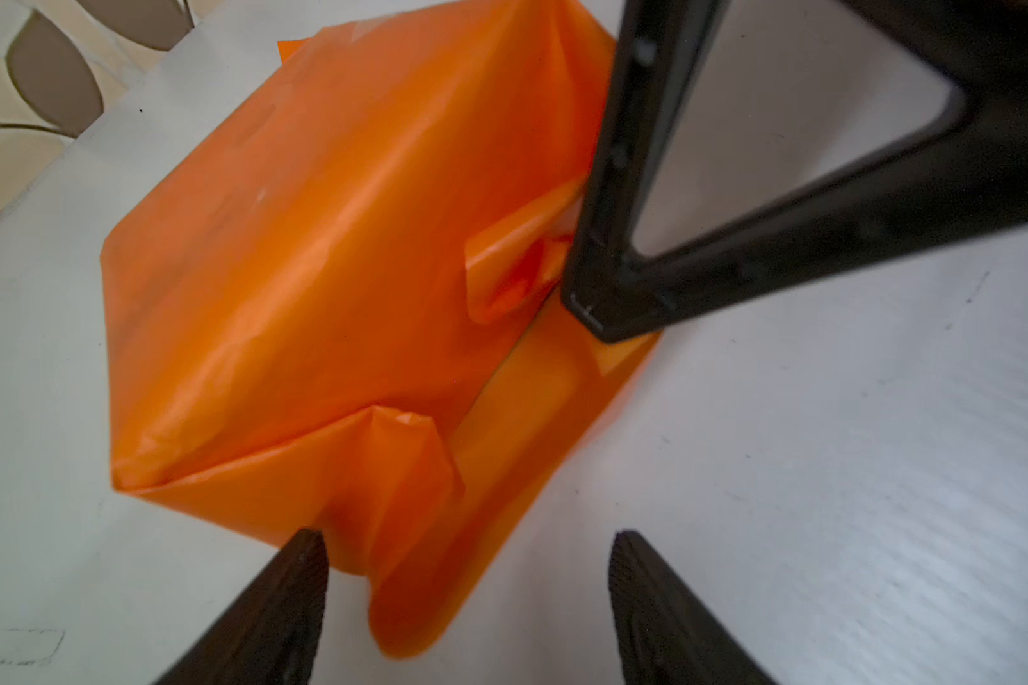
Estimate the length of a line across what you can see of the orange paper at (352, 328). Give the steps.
True size ≈ 14.1 cm
Edges: (211, 520), (586, 12)
Size in pixels = sqrt((586 - 211)^2 + (520 - 12)^2) = 631 px
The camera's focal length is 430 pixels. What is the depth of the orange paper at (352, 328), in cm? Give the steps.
Distance = focal length * true size / size in pixels = 430 * 14.1 / 631 = 9.6 cm
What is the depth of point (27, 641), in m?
0.191
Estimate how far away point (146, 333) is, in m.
0.099
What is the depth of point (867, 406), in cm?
12.6
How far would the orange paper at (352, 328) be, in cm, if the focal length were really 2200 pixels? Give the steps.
Distance = focal length * true size / size in pixels = 2200 * 14.1 / 631 = 49.2 cm
